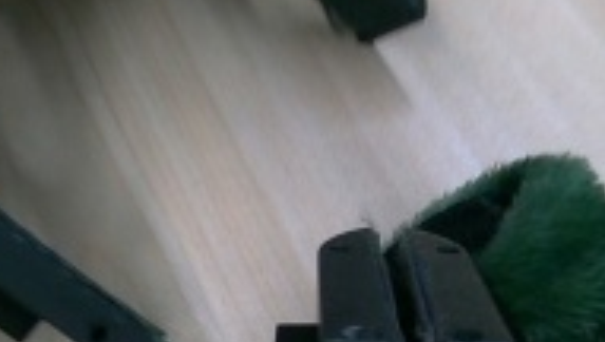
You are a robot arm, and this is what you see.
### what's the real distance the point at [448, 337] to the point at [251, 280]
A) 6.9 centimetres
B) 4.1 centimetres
A

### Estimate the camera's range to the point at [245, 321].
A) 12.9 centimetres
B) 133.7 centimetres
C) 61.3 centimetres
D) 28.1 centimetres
A

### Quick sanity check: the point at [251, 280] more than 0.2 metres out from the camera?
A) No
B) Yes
A

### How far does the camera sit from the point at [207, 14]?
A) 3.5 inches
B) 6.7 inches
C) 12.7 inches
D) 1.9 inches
B

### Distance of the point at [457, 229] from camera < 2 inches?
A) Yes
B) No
B

